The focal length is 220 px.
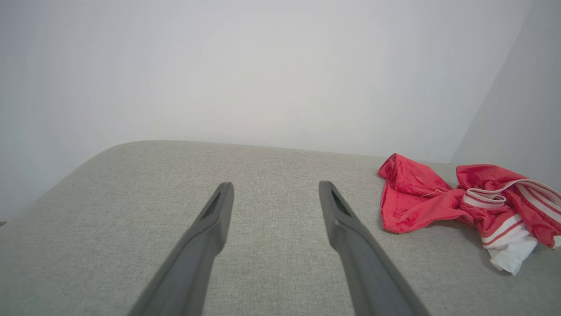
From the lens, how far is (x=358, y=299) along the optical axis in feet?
0.20

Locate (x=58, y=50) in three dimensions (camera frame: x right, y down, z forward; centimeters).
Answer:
(-52.3, -24.1, 47.9)

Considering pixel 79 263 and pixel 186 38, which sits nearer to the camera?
pixel 79 263

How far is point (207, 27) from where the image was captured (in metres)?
0.48

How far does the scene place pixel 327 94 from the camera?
1.920 feet

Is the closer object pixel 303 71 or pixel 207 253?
pixel 207 253

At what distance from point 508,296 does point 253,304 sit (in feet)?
0.89

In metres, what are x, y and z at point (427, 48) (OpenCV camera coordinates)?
(0.388, -0.272, 0.548)

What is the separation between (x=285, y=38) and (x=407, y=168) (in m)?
0.39

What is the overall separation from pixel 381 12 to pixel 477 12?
0.863 ft

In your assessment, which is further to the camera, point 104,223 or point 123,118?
point 123,118

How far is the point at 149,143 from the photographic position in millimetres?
456

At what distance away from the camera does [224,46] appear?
50.6cm

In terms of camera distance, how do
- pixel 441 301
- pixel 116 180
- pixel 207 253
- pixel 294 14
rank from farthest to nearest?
pixel 294 14 → pixel 116 180 → pixel 441 301 → pixel 207 253

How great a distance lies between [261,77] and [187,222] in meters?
0.41

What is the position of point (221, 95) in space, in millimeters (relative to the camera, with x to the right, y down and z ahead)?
(-153, -147, 566)

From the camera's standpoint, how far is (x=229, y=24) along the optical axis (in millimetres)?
484

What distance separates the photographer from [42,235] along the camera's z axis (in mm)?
240

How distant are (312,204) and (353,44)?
43.2 centimetres

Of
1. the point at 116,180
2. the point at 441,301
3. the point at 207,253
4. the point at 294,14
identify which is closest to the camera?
the point at 207,253

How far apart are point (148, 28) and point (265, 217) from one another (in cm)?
49.8

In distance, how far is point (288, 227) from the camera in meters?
0.26

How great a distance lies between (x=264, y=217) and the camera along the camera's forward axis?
0.28 m
